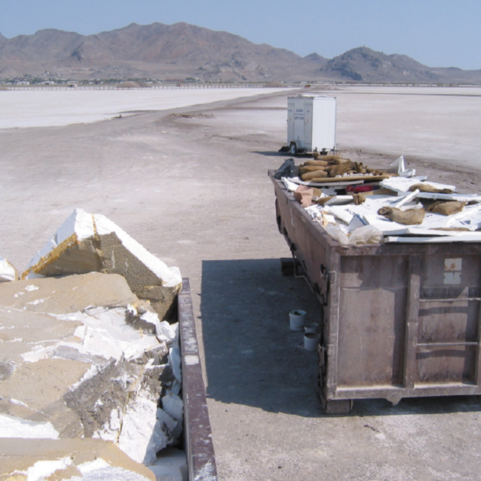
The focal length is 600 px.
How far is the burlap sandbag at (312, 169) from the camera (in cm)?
740.6
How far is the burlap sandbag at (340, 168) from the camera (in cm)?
728.9
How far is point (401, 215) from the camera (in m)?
4.965
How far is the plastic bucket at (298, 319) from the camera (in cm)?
607.8
